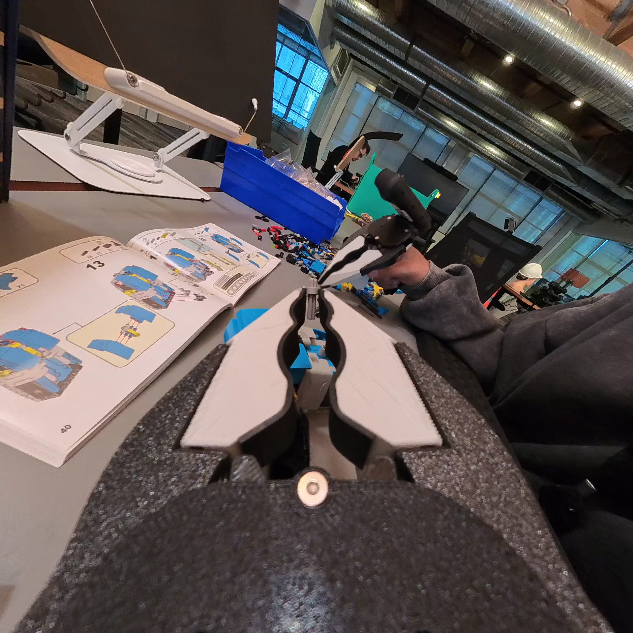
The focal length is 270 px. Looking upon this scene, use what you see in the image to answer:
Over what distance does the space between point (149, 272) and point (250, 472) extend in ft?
0.77

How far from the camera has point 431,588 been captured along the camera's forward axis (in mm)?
40

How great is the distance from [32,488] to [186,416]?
0.11 metres

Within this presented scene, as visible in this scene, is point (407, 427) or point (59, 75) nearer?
point (407, 427)

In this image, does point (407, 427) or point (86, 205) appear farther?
point (86, 205)

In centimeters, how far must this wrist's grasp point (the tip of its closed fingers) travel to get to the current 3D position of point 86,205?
32.8

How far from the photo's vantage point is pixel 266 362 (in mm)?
87

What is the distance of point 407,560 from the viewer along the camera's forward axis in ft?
0.14

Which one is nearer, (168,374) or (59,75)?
(168,374)

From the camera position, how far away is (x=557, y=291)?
121.56 inches

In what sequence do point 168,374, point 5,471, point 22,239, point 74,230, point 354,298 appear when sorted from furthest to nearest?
point 354,298, point 74,230, point 22,239, point 168,374, point 5,471

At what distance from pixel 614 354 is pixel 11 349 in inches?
18.89

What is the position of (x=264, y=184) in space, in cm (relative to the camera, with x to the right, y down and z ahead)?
(-11.6, -29.2, 58.8)

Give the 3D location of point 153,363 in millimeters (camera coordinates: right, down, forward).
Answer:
(-112, 32, 182)

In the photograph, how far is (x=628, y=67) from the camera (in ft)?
8.09

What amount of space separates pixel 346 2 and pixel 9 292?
21.158ft

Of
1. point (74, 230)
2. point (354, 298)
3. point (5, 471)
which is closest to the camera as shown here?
point (5, 471)

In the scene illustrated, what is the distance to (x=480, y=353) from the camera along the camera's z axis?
412mm

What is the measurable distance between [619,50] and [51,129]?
5.00 m

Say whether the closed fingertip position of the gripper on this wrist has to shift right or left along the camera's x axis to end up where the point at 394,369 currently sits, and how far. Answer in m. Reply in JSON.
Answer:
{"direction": "right", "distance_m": 0.025}

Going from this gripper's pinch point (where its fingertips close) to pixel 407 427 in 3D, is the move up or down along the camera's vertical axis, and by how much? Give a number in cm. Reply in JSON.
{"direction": "down", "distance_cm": 4.2}

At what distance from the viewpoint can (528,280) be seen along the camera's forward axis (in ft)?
10.66

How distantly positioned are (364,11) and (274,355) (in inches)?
253.27

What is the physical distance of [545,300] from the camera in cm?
307.7

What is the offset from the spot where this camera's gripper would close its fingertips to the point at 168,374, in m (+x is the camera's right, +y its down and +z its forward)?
(-0.106, 0.056, 0.038)

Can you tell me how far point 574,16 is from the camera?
285.2 centimetres

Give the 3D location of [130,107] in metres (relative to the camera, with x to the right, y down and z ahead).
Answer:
(-2.568, -2.877, 3.664)
